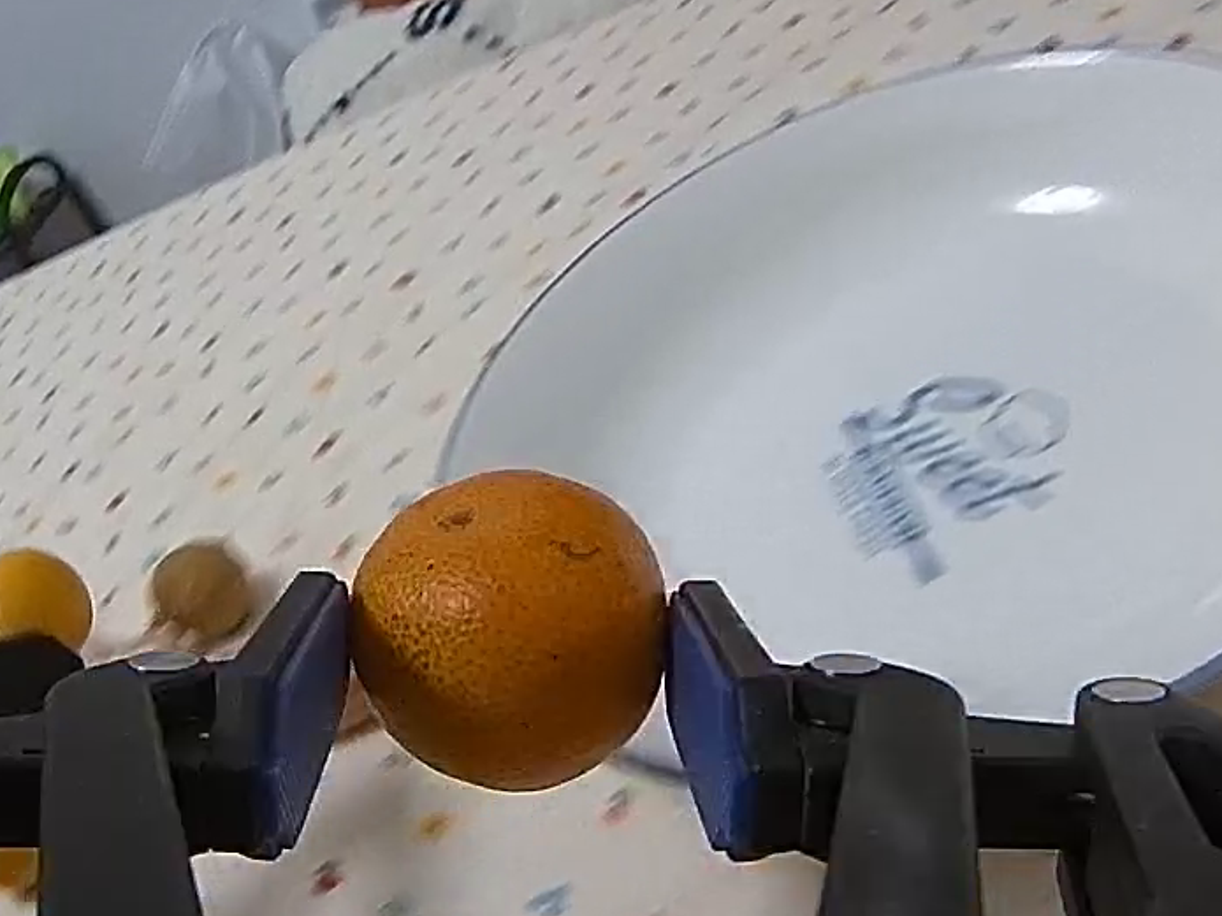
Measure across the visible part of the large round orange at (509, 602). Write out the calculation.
Physical size ~ 3.4 cm
Edge pixels: (509, 472), (509, 788)
Size in pixels = 788 - 472 = 316 px
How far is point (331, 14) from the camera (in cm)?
185.8
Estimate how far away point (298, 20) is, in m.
1.862
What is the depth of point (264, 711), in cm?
10.2
